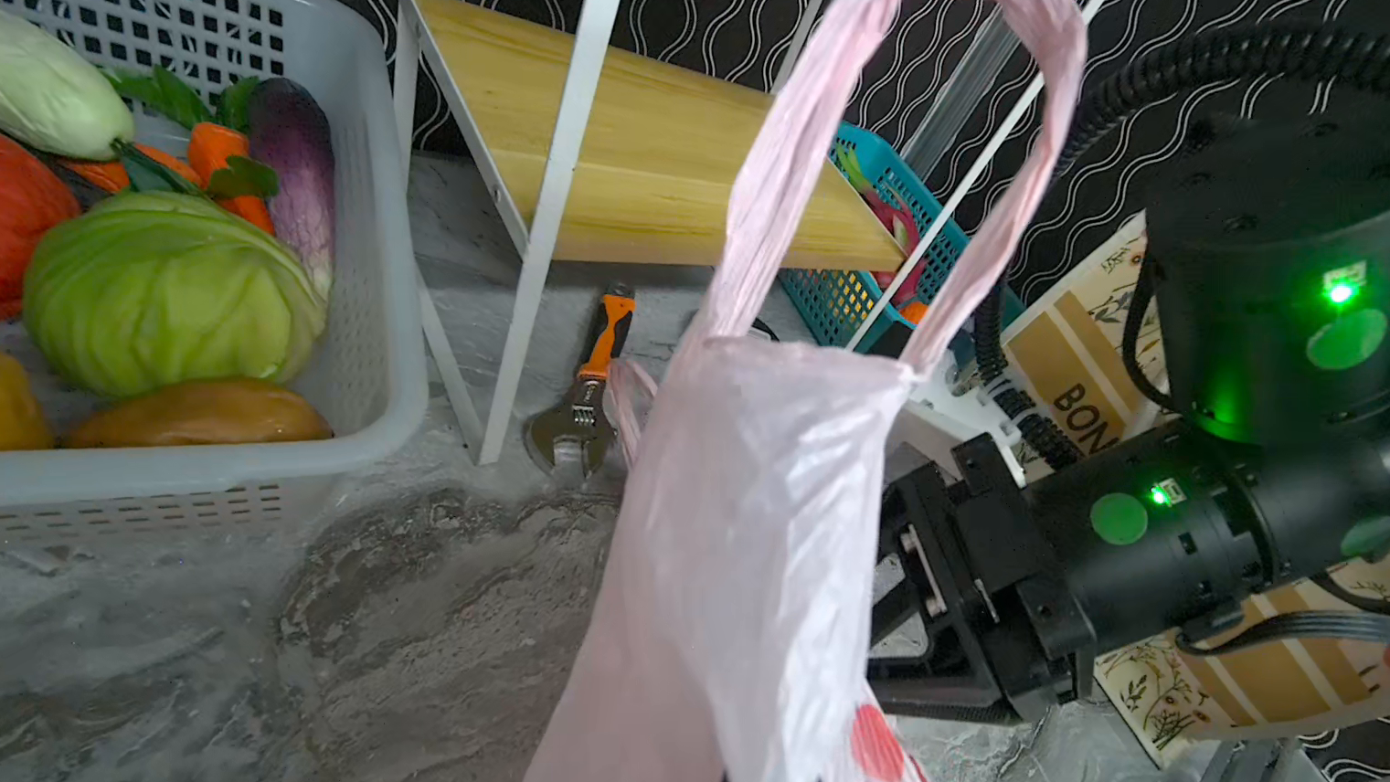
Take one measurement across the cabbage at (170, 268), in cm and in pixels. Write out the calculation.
Real size ≈ 8.1 cm
Edge pixels: (163, 193), (181, 381)
Size in pixels = sqrt((181 - 163)^2 + (381 - 193)^2) = 189 px
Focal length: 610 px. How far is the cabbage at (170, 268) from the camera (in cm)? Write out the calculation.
Depth = focal length * real size / size in pixels = 610 * 8.1 / 189 = 26.1 cm
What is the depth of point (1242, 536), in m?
0.17
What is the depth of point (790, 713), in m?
0.07
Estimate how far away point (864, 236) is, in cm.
45.0
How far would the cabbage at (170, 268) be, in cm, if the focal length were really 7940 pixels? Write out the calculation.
Depth = focal length * real size / size in pixels = 7940 * 8.1 / 189 = 340.3 cm
